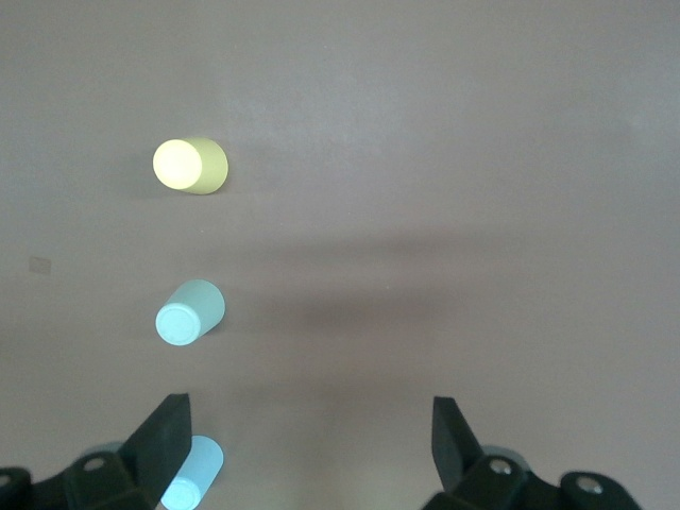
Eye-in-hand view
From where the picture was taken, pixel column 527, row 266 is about 58 cm away.
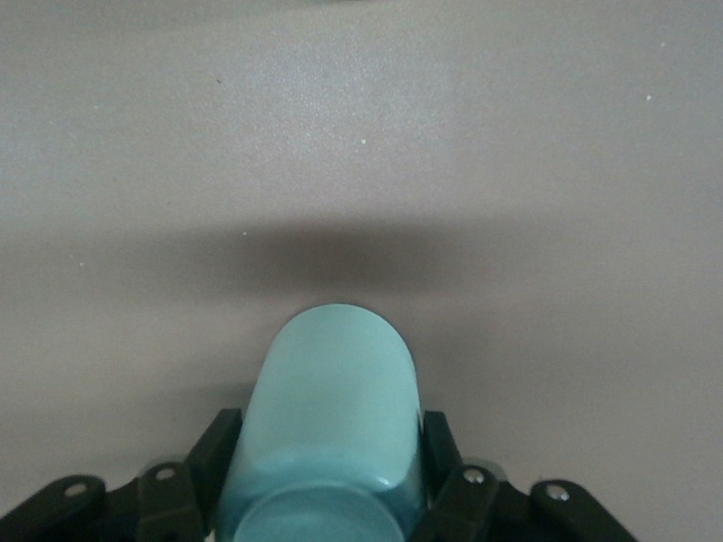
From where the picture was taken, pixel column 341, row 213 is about 17 cm away.
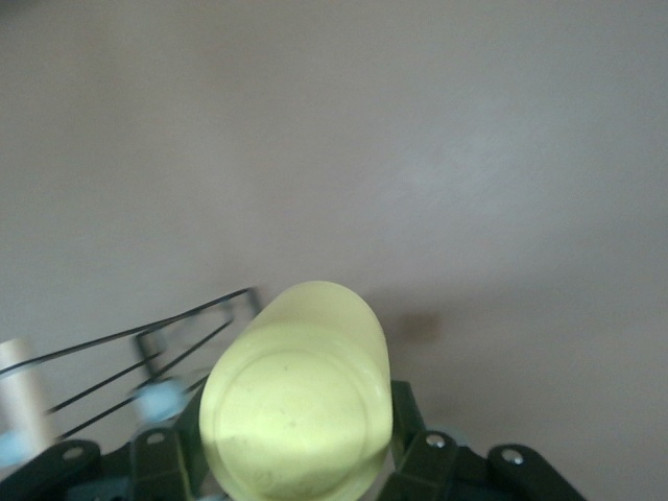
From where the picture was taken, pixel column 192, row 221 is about 38 cm away.
